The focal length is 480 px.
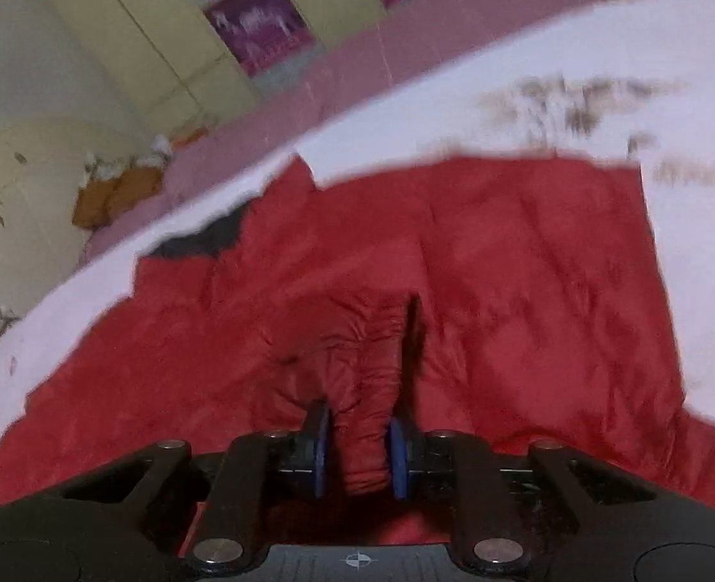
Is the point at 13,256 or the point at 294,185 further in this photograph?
the point at 13,256

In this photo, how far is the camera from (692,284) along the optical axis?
0.17 meters

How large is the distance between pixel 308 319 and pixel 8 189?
168.0 centimetres

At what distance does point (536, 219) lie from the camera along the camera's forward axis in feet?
0.73

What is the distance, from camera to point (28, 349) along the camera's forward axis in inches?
21.23

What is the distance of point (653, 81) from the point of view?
0.887 ft

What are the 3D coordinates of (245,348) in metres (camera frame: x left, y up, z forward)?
(0.050, -0.025, 0.208)

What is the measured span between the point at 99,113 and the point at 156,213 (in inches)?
34.93

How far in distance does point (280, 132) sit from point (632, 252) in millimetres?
1326

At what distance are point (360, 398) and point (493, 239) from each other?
0.12 meters

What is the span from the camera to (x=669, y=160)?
0.22 meters

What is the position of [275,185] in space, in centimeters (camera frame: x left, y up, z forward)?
(6.3, 8.2, 36.2)

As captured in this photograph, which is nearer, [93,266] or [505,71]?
[505,71]

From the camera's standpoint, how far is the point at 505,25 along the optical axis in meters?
1.09

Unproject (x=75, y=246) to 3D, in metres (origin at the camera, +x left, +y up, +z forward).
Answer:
(1.033, 0.165, 1.528)

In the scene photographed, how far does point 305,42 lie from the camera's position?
6.761ft

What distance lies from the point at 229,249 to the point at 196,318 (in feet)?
0.22

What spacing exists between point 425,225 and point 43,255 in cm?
158.0

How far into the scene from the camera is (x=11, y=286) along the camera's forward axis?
1216mm

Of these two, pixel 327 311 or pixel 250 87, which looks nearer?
pixel 327 311

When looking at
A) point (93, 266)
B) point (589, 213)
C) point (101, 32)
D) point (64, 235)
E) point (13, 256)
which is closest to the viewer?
point (589, 213)

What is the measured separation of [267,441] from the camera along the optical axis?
3.72 inches

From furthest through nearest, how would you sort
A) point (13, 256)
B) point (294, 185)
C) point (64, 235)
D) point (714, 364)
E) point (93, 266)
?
point (64, 235), point (13, 256), point (93, 266), point (294, 185), point (714, 364)
